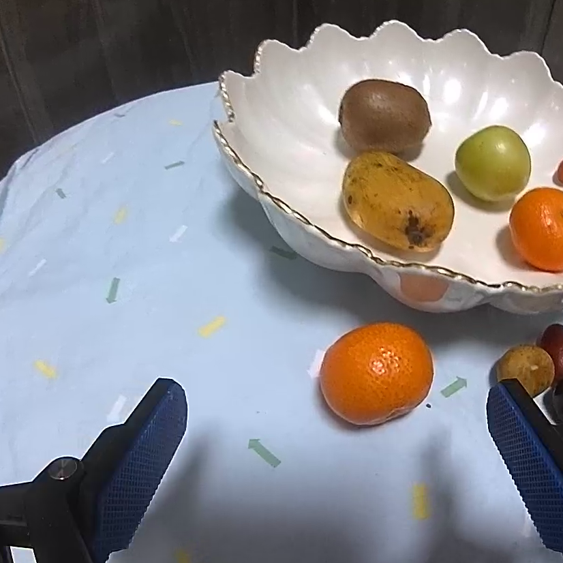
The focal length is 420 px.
How wide do my fingers need to spread to hold the orange at <377, 370>? I need it in mm.
Looks like 44mm.
What's the distance from my viewpoint to the orange at <377, 370>? I need it in mm.
Estimated at 146mm.
